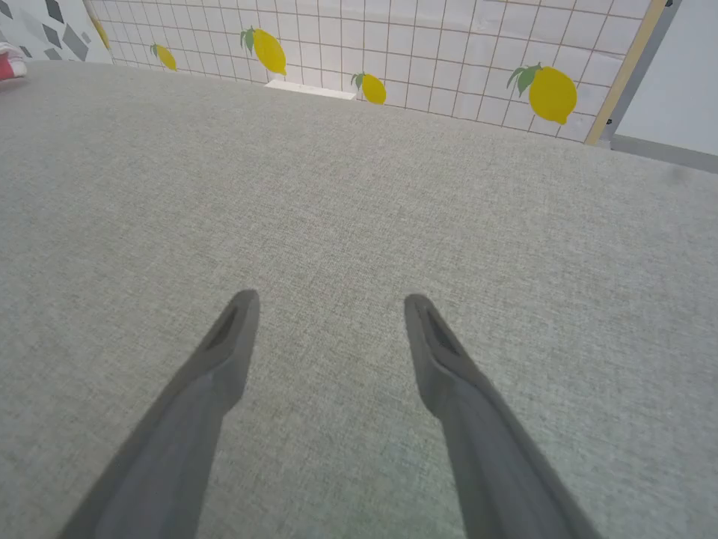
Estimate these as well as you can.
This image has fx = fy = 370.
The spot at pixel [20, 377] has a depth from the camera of 125 mm.
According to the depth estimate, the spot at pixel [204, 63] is 903 mm from the camera.
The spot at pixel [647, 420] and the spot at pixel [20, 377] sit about 222 mm from each other.
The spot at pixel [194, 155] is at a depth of 227 mm.
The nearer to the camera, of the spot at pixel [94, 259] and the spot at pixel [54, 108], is the spot at pixel [94, 259].
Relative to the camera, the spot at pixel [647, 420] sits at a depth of 128 mm.
